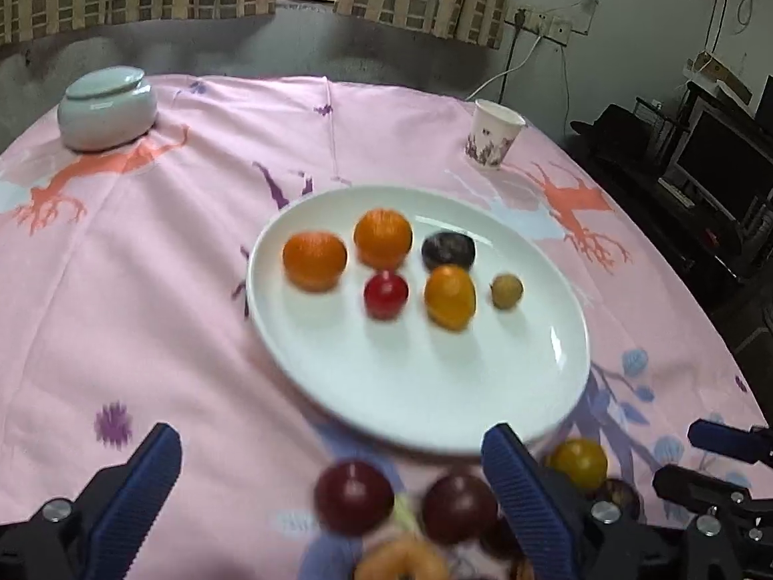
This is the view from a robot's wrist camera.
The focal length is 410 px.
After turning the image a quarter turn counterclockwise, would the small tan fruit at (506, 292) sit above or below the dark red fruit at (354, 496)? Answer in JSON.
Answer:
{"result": "above"}
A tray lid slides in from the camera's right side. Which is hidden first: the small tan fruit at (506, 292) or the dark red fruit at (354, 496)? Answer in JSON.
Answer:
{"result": "the small tan fruit"}
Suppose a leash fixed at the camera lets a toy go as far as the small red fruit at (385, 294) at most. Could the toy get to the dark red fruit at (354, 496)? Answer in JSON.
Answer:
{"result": "yes"}
